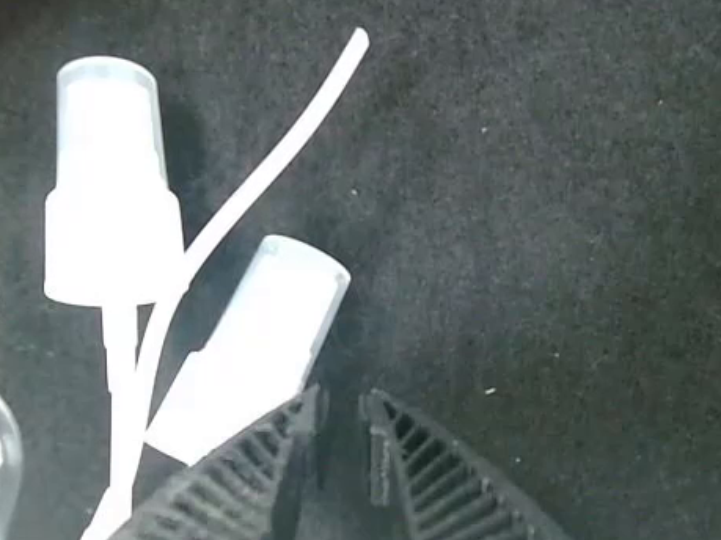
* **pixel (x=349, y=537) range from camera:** 5.3 inches.
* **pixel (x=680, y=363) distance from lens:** 5.5 inches.
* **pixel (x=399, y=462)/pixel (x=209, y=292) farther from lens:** Pixel (x=209, y=292).
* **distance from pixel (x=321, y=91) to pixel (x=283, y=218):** 1.1 inches.
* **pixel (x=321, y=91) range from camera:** 5.7 inches.
